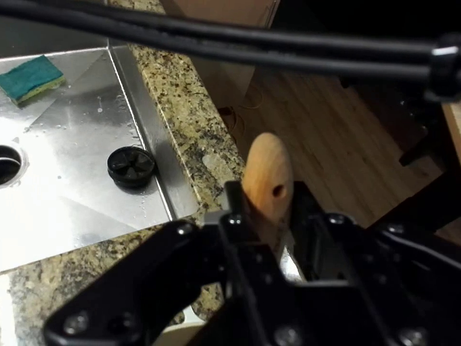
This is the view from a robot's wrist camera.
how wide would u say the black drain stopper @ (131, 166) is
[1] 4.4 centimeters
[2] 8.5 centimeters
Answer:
[2]
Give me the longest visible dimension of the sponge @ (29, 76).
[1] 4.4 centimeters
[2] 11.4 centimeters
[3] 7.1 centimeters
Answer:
[2]
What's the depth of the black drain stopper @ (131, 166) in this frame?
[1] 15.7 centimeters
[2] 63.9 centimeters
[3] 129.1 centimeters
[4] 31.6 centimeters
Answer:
[2]
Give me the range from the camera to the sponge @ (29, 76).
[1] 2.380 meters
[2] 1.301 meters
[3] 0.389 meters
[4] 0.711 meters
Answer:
[4]
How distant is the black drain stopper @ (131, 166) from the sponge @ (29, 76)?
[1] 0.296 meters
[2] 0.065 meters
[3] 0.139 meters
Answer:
[1]
